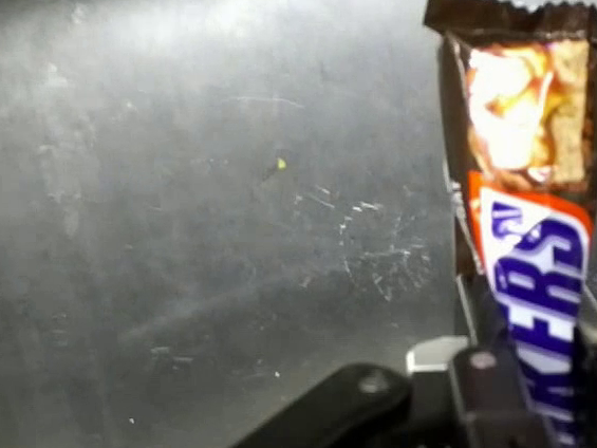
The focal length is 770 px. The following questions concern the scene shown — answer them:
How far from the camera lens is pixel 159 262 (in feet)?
1.06

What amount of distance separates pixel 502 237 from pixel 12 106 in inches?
9.32

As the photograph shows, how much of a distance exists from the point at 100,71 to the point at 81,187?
1.86 inches

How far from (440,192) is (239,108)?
0.275 feet

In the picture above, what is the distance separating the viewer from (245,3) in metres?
0.29

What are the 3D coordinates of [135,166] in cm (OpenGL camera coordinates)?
(-6.4, 2.3, -31.6)

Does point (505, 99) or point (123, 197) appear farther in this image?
point (123, 197)

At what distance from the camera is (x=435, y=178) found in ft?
0.96

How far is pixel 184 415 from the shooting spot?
1.102ft

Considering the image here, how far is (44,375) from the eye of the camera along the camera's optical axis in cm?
34.3

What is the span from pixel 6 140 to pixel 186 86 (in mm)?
78

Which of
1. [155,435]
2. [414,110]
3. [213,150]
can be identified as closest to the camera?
[414,110]

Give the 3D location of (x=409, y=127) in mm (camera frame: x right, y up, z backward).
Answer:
(42, 37, -289)

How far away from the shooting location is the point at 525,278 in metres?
0.14

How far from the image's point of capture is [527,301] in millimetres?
143

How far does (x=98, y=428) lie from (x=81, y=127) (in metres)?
0.13

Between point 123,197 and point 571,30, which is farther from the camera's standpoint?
point 123,197

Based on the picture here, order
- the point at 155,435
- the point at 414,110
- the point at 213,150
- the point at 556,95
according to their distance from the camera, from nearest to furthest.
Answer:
the point at 556,95 < the point at 414,110 < the point at 213,150 < the point at 155,435

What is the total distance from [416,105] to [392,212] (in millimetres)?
42

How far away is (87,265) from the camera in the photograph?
1.079 ft

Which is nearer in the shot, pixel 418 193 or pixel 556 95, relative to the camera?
pixel 556 95

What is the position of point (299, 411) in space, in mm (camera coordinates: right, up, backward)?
(0, -28, -113)

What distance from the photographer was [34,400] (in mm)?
346
